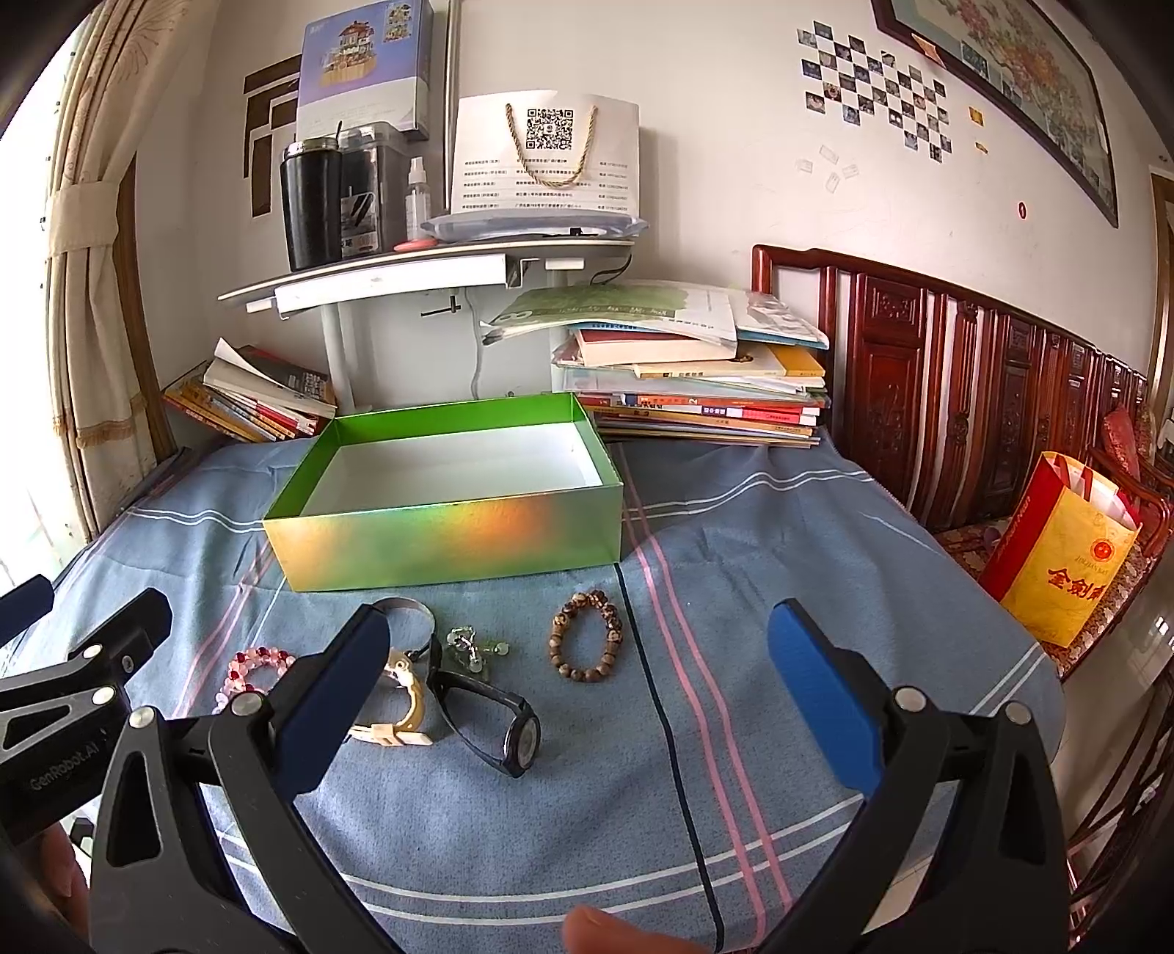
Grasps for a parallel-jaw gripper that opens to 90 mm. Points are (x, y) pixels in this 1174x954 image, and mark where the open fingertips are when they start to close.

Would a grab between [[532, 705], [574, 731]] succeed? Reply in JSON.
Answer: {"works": false, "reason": "finger_hits_object"}

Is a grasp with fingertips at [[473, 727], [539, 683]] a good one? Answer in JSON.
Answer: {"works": true}

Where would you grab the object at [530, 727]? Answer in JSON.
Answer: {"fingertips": [[486, 727], [550, 700]]}

